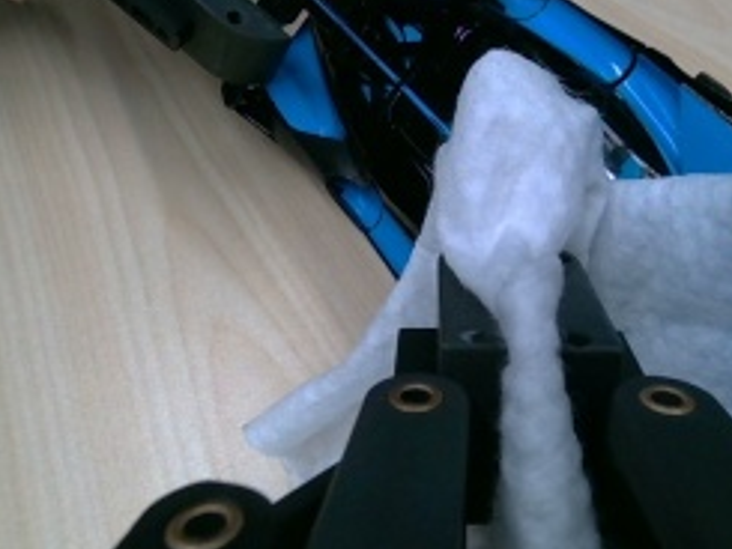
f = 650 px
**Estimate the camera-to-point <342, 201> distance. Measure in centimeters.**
16.3 cm

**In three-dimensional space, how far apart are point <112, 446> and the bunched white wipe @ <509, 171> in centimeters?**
10.2 cm

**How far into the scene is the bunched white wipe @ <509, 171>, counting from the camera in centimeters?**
9.0 cm

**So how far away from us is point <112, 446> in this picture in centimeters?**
14.2 cm

